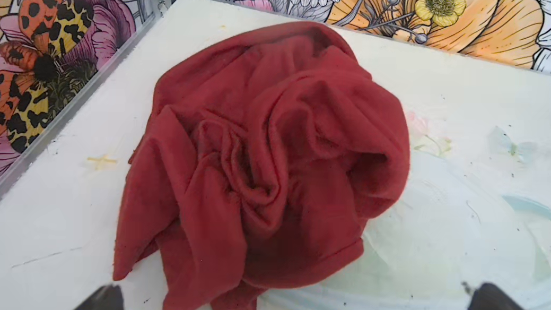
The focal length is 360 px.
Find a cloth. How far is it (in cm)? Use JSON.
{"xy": [270, 158], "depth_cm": 18.4}
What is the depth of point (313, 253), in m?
0.19
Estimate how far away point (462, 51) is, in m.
0.47
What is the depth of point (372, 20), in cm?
47.2
